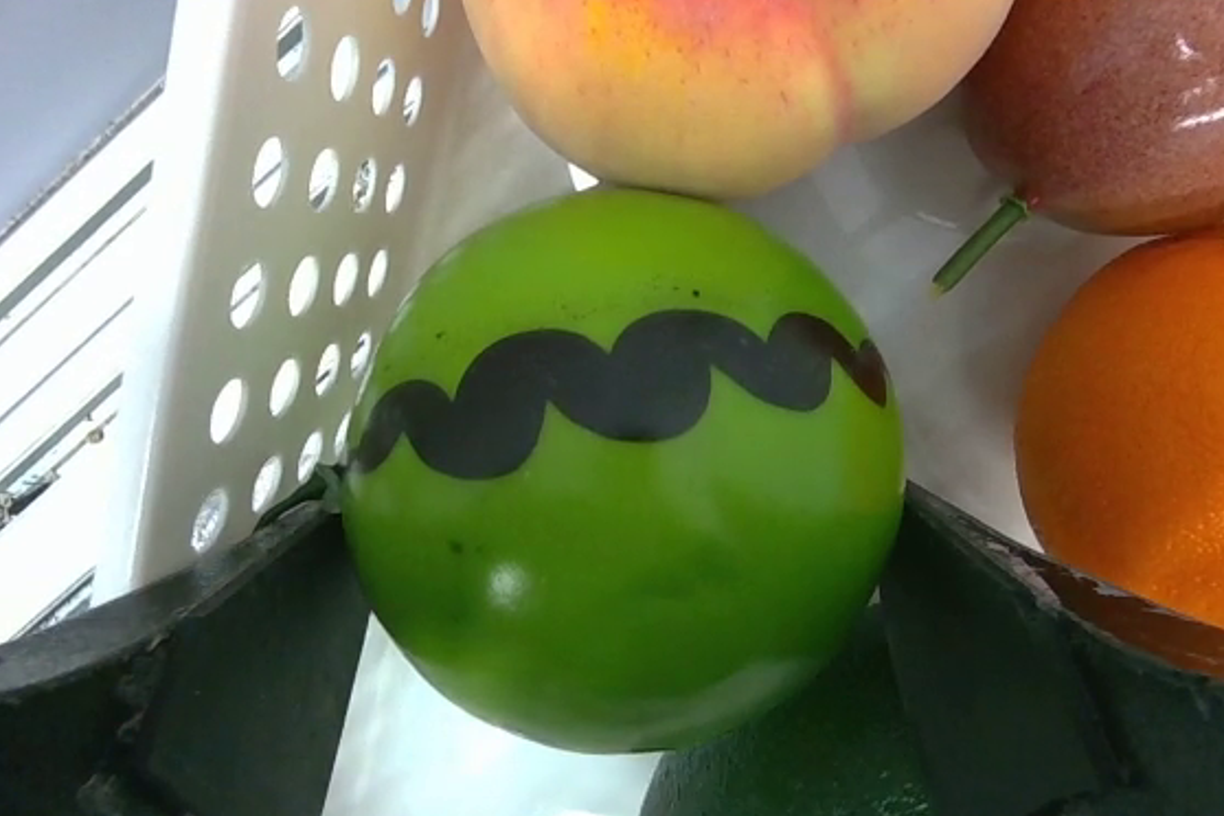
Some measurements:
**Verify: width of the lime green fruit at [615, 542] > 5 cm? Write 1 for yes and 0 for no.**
1

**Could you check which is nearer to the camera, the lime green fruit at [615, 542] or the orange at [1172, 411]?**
Should be the lime green fruit.

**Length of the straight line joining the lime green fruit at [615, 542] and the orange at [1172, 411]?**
Approximately 3.5 in.

